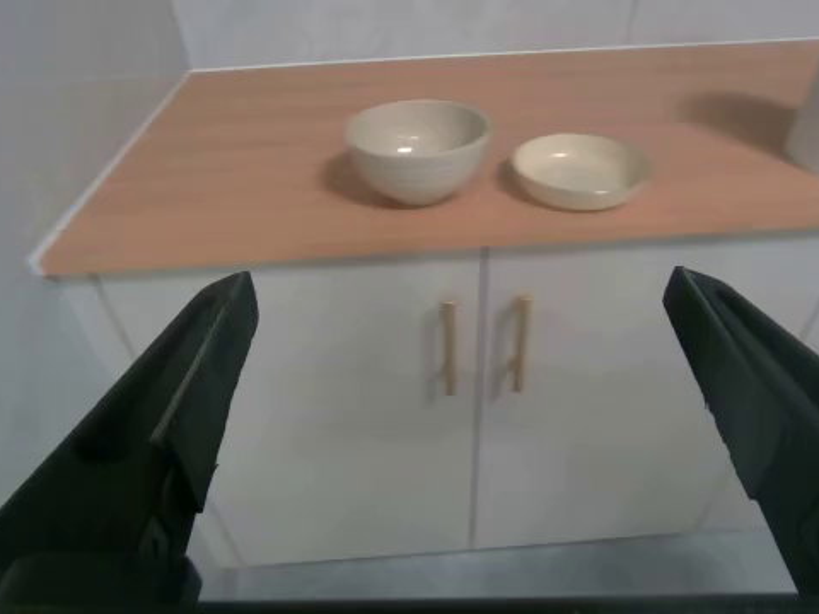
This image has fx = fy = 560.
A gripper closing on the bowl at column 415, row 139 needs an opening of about 12 centimeters.
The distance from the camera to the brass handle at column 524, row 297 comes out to 58 centimeters.
